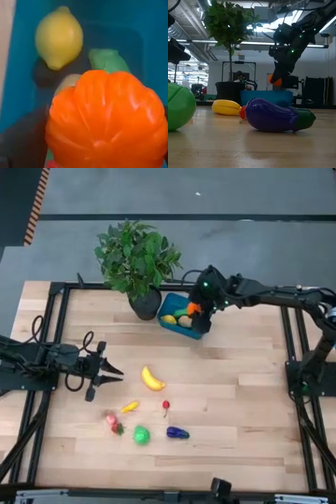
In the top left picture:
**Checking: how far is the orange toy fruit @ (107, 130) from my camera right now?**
7.6 cm

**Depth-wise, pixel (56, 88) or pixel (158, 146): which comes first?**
pixel (158, 146)

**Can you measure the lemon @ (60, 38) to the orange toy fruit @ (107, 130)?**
12.2 cm

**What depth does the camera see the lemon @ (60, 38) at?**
18.1 cm

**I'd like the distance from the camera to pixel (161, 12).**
19.6 cm

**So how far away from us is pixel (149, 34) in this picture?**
22.5 cm

